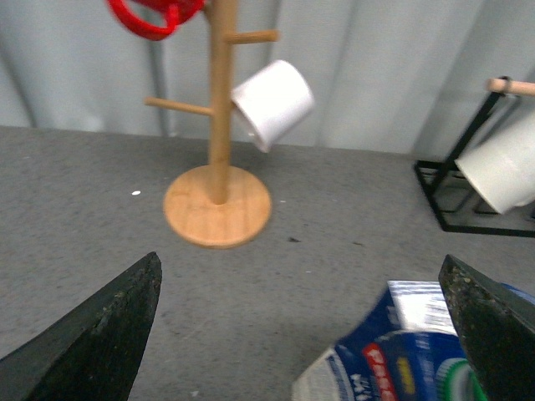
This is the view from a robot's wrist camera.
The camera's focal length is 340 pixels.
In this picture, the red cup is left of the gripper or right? Left.
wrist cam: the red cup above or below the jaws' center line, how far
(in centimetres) Up 6.8cm.
